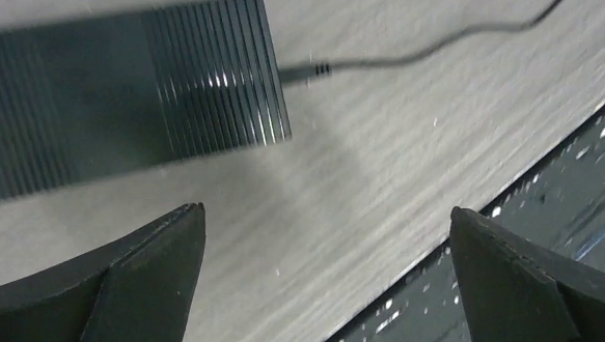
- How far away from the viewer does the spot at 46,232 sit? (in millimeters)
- 211 mm.
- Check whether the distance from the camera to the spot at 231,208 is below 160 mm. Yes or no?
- No.
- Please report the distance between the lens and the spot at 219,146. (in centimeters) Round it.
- 19 cm or so.
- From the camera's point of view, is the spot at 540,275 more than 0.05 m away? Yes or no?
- Yes.
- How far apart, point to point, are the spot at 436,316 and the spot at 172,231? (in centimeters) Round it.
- The distance is about 18 cm.
